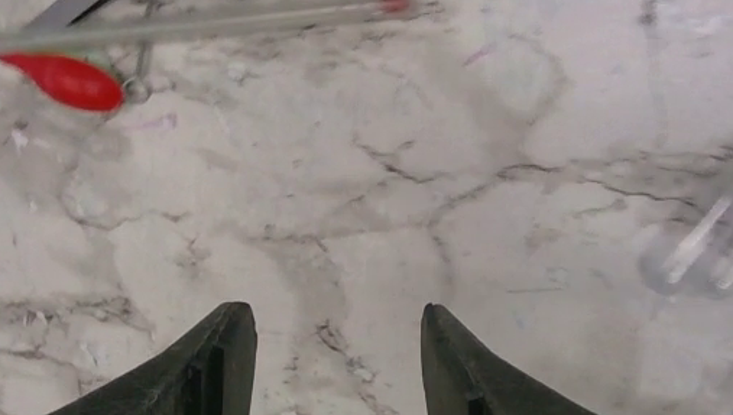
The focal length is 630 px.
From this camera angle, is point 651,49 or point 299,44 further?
point 299,44

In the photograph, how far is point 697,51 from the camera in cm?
18.4

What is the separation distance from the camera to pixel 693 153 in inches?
7.49

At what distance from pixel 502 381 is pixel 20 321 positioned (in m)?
0.249

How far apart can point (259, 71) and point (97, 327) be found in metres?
0.131

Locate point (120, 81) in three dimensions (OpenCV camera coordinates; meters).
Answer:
(-0.091, -0.046, 0.232)

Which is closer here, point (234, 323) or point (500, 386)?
point (500, 386)

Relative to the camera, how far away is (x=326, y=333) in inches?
9.23

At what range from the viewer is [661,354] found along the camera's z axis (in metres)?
0.205

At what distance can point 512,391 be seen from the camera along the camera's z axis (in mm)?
90

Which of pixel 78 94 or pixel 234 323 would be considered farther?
pixel 78 94

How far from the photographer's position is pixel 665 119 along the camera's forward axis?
0.624ft

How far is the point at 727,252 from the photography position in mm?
193

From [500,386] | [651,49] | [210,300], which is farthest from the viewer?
[210,300]

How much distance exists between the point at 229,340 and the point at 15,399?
22.3 centimetres

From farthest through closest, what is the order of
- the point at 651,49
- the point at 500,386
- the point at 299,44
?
the point at 299,44
the point at 651,49
the point at 500,386

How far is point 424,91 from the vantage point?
0.677 feet

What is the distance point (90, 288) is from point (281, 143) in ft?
0.353

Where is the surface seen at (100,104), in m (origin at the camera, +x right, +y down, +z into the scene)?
(-0.097, -0.037, 0.228)

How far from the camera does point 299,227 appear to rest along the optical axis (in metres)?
0.228

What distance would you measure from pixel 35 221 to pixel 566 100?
0.694 ft

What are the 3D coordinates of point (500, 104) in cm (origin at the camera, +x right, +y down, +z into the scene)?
(4.3, -3.2, 20.1)

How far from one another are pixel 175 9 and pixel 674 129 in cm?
16.9
